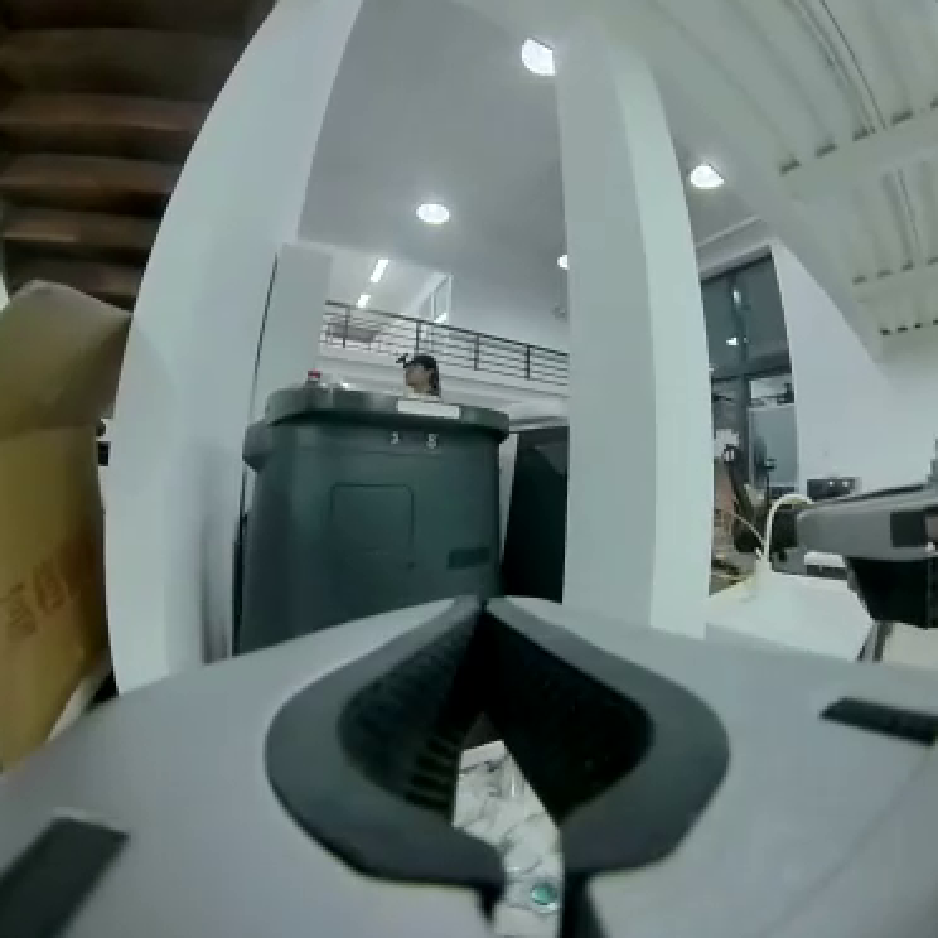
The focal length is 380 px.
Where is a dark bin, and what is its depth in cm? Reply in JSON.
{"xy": [374, 510], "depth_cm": 69.0}
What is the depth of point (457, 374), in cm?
623.4
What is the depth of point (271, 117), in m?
0.65
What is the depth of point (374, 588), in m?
0.67
